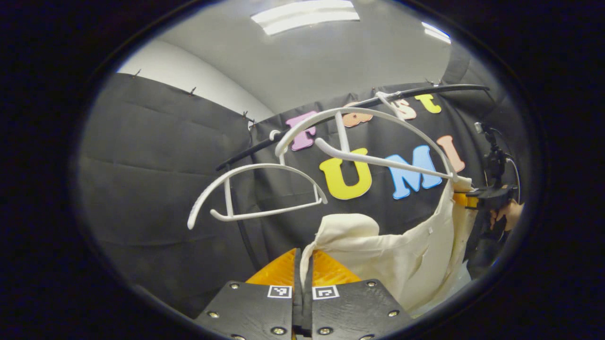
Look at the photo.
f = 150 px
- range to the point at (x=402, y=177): 71.7 cm
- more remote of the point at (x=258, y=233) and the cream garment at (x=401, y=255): the point at (x=258, y=233)
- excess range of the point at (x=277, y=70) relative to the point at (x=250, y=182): 61.0 cm
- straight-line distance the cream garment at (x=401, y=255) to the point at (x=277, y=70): 234.4 cm
